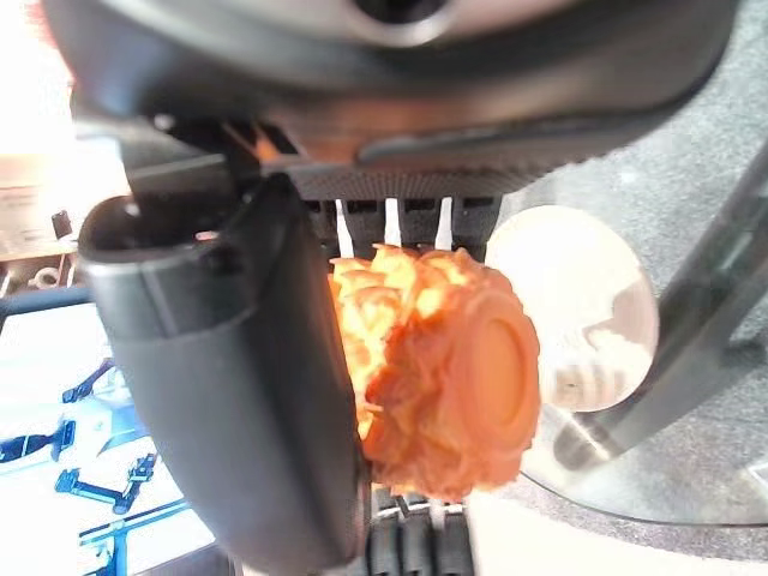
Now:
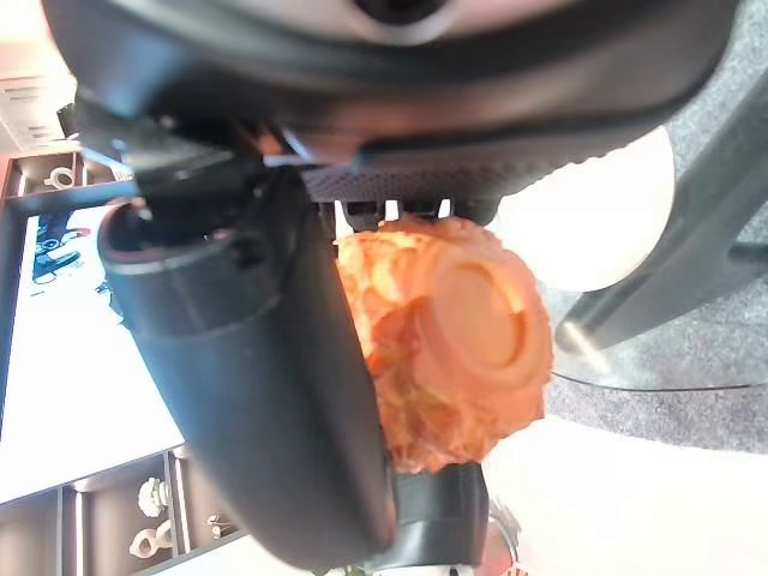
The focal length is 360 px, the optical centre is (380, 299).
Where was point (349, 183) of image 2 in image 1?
on the gripper
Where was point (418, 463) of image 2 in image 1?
moved
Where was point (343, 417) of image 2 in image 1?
moved
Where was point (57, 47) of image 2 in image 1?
on the gripper
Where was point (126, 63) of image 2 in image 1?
on the gripper
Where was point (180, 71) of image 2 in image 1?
on the gripper
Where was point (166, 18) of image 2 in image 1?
on the gripper
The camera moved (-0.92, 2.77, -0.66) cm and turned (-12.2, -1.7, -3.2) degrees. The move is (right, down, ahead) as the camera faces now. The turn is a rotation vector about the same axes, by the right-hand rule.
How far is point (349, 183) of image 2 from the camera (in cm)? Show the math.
In image 1: it moves with the camera, so can't triangulate
Depth: about 8.4 cm
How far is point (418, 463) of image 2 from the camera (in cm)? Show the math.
In image 1: it moved, so can't triangulate
Depth: about 10.4 cm
